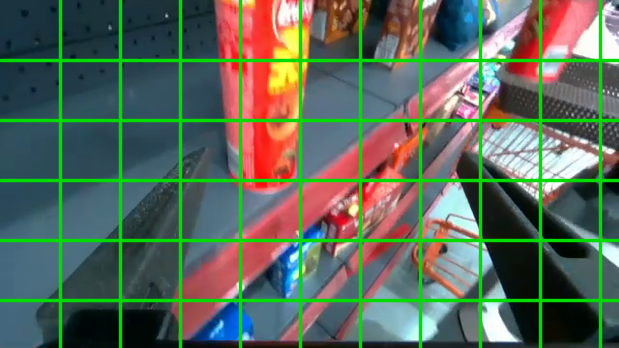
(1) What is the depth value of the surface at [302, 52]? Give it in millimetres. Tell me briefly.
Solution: Approximately 217mm.
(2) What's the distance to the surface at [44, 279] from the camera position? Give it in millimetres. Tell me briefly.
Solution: The depth is 207mm.
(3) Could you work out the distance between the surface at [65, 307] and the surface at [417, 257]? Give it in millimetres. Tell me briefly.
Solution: About 1481mm, straight-line.
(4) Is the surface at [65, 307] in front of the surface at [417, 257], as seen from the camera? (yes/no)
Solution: Yes.
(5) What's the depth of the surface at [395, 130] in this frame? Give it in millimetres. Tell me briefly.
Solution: Looks like 434mm.
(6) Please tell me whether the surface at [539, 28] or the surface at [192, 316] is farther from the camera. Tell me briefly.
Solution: The surface at [539, 28], I'd say.
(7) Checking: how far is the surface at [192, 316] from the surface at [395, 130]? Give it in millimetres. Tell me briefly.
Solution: Roughly 332mm.
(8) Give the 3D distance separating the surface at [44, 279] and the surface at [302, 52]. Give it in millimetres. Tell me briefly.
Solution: About 230mm, straight-line.
